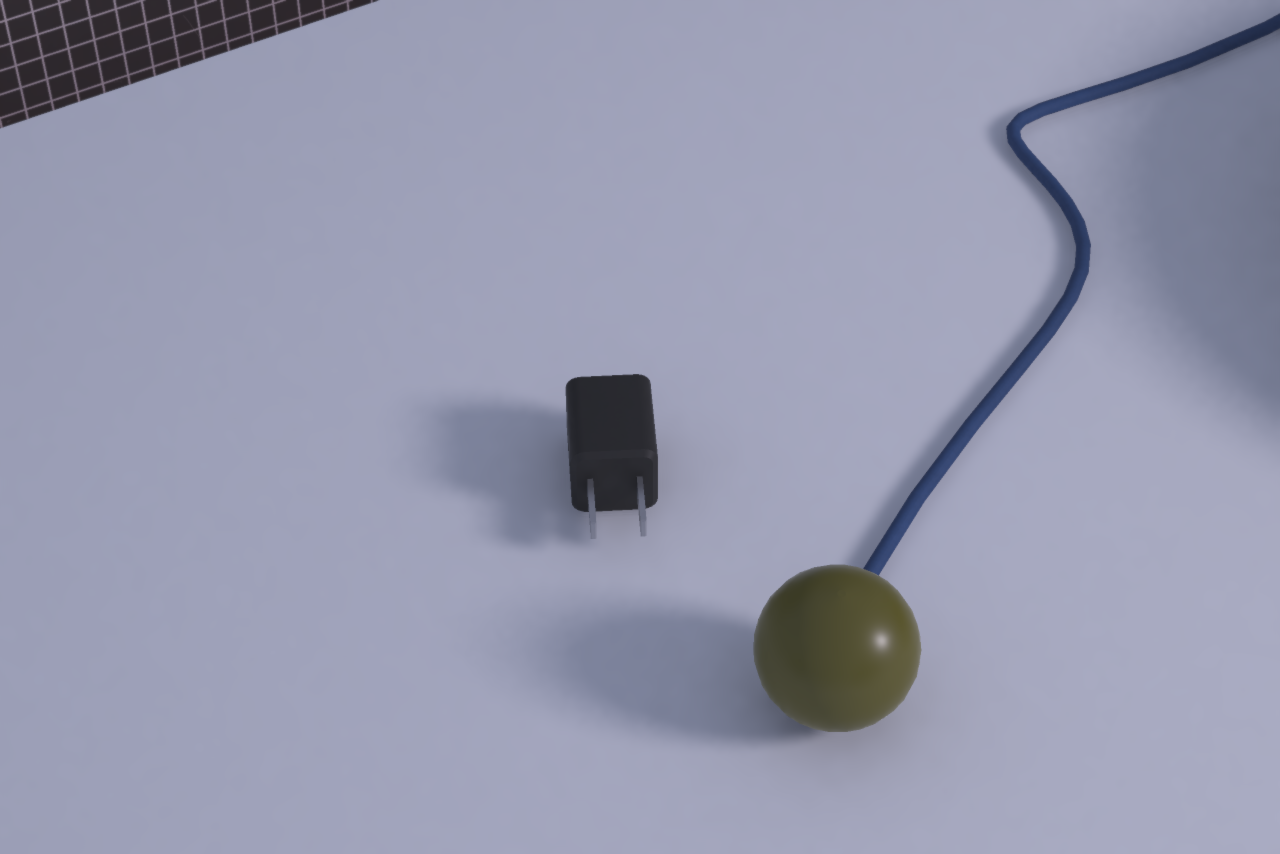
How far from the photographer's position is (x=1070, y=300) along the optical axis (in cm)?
70.4

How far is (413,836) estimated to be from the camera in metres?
0.583

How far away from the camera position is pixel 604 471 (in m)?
0.641

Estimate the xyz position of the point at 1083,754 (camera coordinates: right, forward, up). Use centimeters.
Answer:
(10.6, 59.9, -7.8)

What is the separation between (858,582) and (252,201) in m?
0.249

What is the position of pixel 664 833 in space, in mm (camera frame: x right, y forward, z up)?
(6, 584, -95)

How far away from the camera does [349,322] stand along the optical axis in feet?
2.310

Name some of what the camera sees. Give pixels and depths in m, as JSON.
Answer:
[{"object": "charger", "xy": [612, 445], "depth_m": 0.639}]

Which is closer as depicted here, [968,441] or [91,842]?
[91,842]

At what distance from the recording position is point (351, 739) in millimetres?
603

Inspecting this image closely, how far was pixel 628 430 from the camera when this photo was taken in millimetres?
643

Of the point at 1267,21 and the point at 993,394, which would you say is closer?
the point at 993,394

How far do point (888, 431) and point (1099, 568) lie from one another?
7.0 centimetres

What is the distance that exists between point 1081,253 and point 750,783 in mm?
209

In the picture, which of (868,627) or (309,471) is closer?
(868,627)

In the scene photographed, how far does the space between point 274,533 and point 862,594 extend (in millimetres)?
161

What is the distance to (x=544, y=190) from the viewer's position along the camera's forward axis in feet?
2.440

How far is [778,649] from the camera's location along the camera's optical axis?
583mm
